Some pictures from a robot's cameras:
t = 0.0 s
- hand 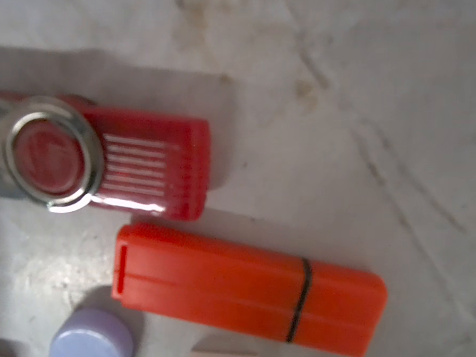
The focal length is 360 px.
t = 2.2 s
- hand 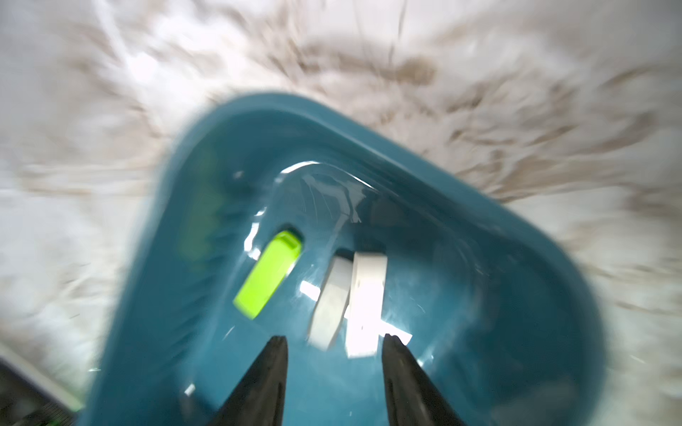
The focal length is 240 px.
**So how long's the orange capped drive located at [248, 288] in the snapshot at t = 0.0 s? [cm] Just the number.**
5.5

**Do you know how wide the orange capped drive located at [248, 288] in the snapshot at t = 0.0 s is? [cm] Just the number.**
1.7

